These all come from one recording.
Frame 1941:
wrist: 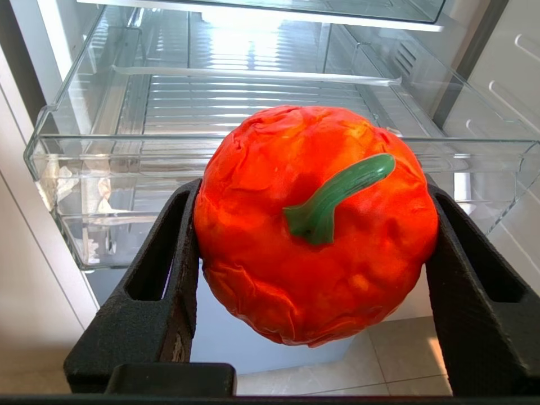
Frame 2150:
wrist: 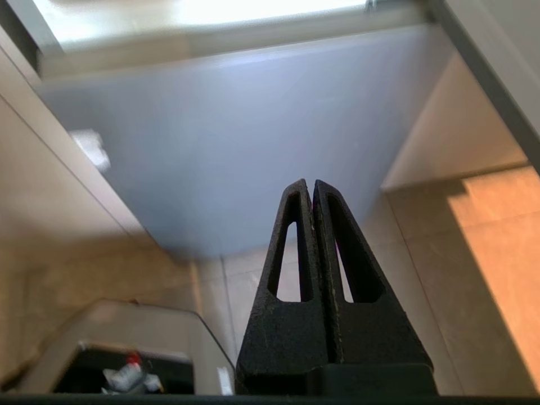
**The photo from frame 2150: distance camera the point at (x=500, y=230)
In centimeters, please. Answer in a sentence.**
Relative to the camera, the point at (x=500, y=230) sits at a depth of 117.8 centimeters.

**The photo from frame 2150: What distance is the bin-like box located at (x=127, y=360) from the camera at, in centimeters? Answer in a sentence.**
The range from the camera to the bin-like box located at (x=127, y=360) is 86.8 centimeters.

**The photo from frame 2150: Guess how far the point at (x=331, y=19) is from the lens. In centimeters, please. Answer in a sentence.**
The range from the camera to the point at (x=331, y=19) is 52.4 centimeters.

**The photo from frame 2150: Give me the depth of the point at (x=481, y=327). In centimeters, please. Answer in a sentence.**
The distance from the camera to the point at (x=481, y=327) comes out to 105.4 centimeters.

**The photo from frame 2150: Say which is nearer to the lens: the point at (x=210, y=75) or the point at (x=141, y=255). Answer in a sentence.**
Of the point at (x=210, y=75) and the point at (x=141, y=255), nearest the camera position is the point at (x=210, y=75).

